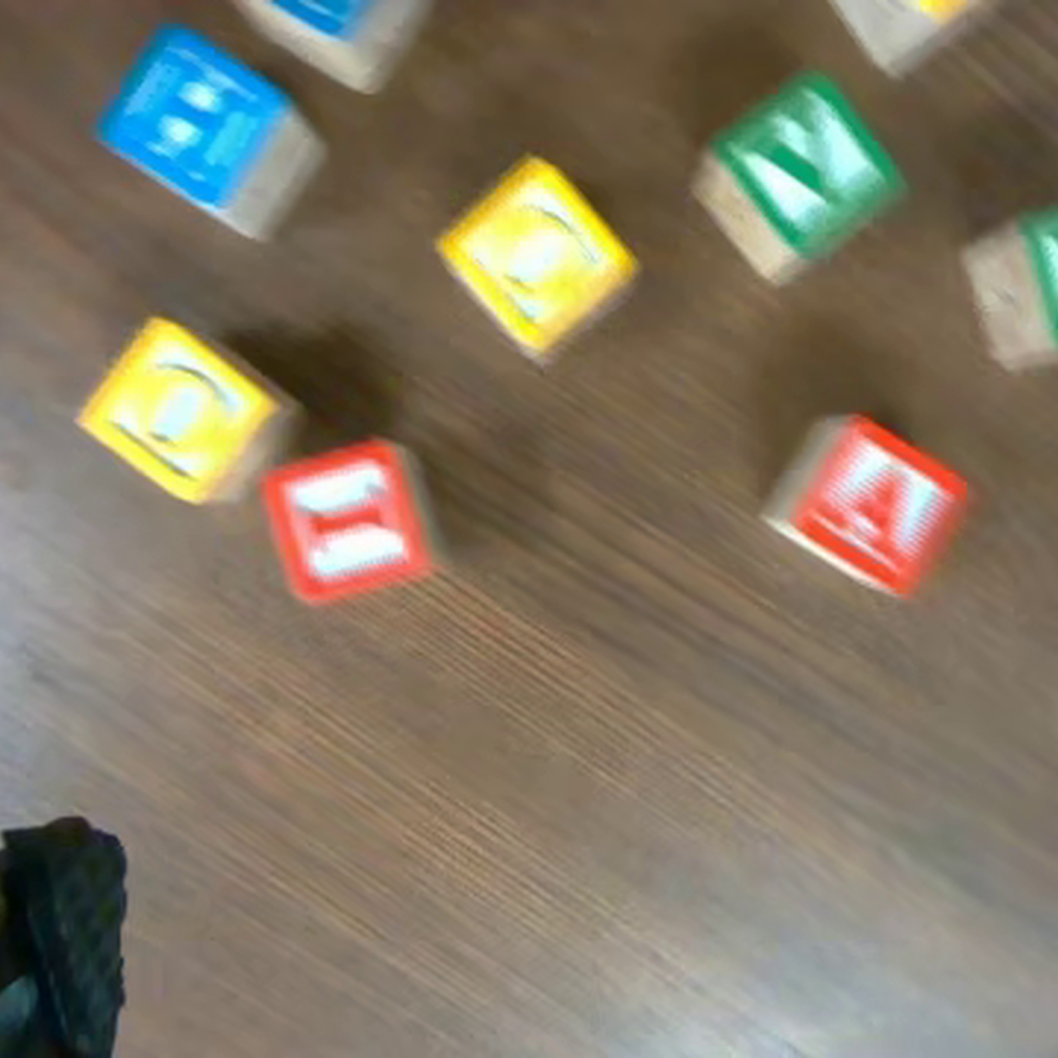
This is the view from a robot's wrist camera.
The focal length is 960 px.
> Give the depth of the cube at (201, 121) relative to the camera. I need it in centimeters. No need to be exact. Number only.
21
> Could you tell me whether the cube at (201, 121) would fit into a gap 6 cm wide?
yes
